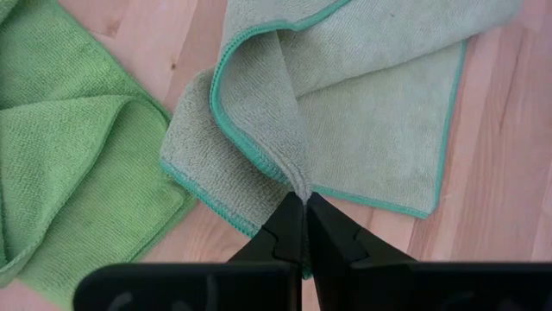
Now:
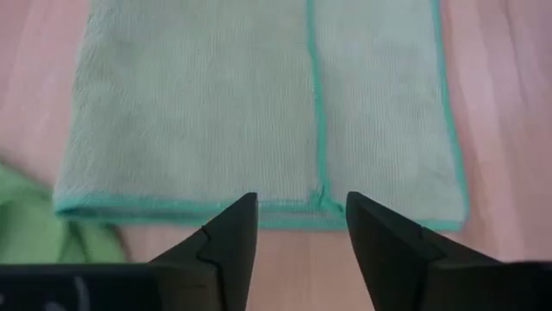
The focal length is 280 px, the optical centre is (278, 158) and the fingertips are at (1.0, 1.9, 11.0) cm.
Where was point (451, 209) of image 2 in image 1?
[425, 204]
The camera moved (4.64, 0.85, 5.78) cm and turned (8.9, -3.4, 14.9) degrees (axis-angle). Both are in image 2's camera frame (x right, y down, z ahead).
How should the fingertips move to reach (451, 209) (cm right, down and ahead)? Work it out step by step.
Match in image 1: (425, 204)
Lens distortion: small, but the point shifts too little to triangulate reliably
Depth by eye ≈ 17.6 cm
Right of the camera ≈ 11.0 cm
Down from the camera ≈ 3.3 cm
From the fingertips = (right, down, depth) − fingertips = (11.0, 3.3, 17.6) − (1.0, 1.9, 11.0) = (10.0, 1.4, 6.6) cm
Would the fingertips close on that exact spot? no
